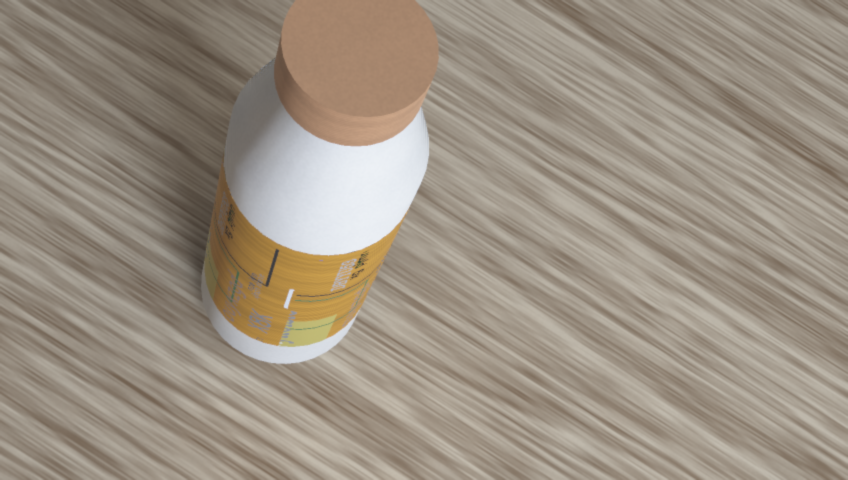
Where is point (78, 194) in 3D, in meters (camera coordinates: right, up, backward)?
(-0.092, 0.012, -0.408)

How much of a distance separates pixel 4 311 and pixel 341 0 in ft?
0.500

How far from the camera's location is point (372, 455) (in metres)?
0.398

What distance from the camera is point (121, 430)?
387mm

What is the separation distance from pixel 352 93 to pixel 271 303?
92 millimetres

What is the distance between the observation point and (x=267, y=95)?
30.3cm

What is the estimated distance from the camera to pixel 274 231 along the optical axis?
1.060 ft

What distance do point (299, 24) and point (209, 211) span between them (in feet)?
0.448

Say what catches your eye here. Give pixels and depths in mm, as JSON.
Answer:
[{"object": "bottle", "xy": [318, 175], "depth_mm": 303}]

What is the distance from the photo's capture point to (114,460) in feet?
1.260

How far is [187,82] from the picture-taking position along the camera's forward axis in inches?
16.79

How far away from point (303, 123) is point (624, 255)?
166mm

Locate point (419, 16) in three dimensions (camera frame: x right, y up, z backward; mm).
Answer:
(-1, 43, -291)

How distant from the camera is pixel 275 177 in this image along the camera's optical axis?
0.309 meters

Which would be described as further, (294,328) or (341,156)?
(294,328)

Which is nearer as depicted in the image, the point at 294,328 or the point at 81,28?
the point at 294,328

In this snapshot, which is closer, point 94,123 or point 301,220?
point 301,220

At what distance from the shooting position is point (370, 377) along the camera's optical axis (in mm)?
405
